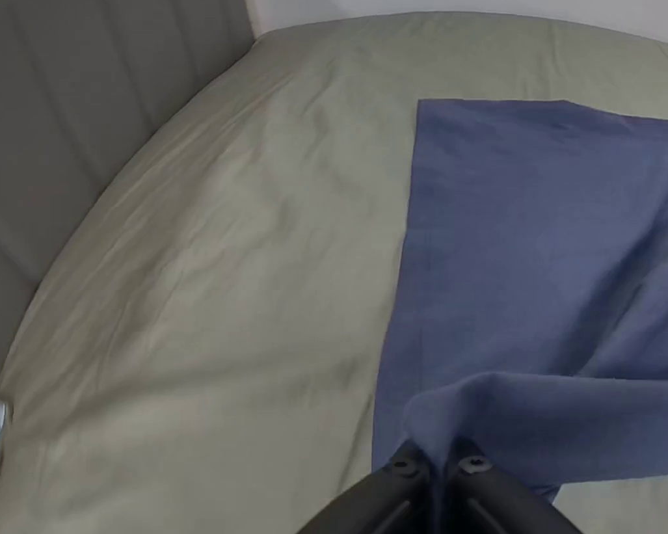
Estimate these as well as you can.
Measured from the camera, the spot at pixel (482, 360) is 195 millimeters away.
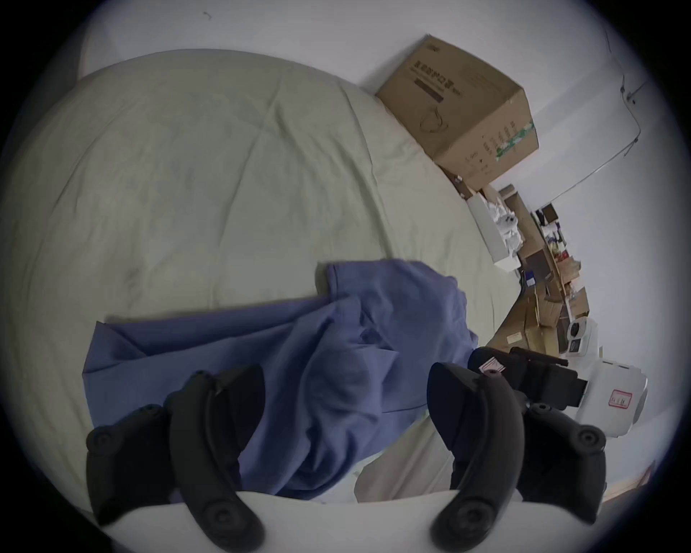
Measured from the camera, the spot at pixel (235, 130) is 216 millimeters away.
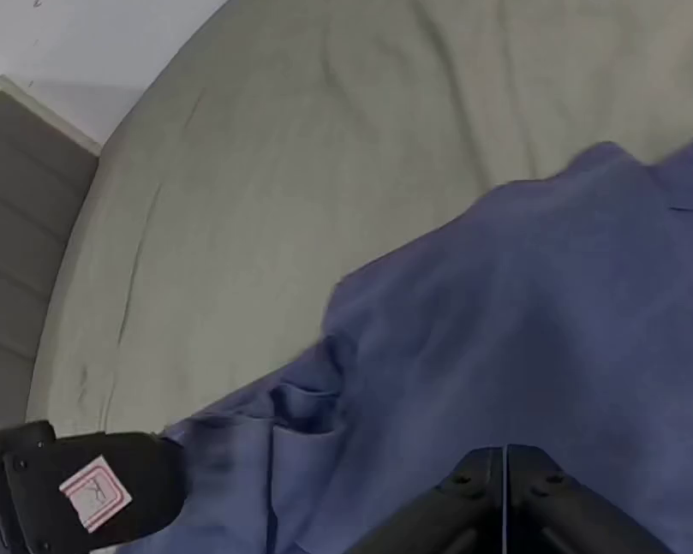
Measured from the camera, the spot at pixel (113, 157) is 1039 millimeters away.
